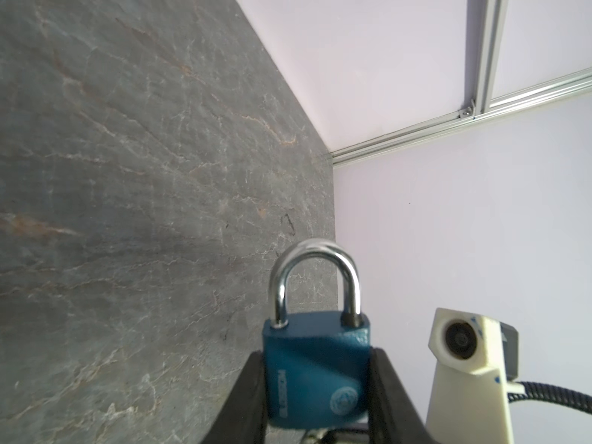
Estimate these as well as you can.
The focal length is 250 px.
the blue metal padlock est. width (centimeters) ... 3.4
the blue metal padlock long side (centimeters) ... 5.6
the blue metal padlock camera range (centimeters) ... 7.9
